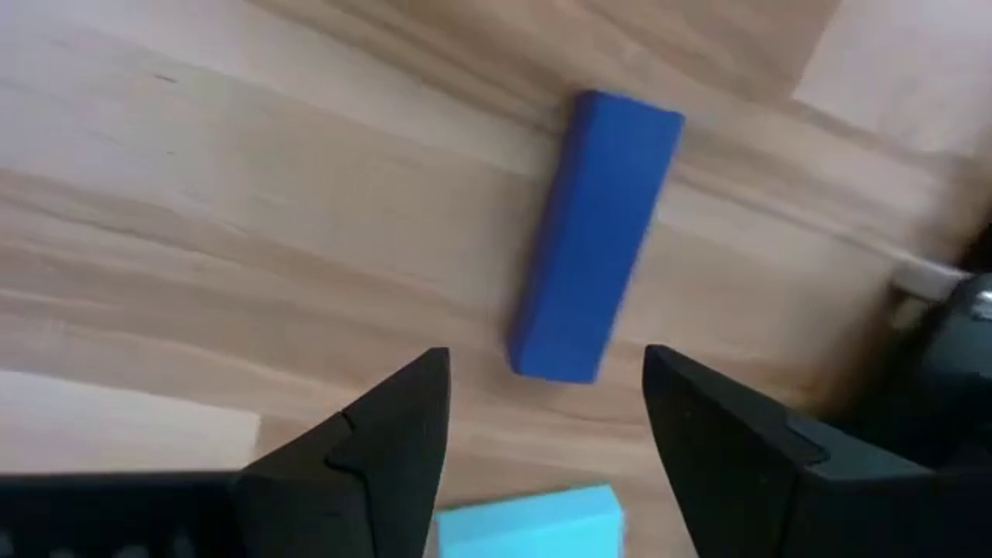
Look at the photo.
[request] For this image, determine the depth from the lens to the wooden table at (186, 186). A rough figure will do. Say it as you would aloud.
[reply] twelve centimetres
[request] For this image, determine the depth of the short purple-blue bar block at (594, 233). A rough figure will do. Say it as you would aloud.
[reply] thirteen centimetres
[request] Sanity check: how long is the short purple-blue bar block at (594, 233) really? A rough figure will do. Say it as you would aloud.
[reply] eight centimetres
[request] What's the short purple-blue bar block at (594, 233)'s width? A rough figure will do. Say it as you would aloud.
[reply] three centimetres
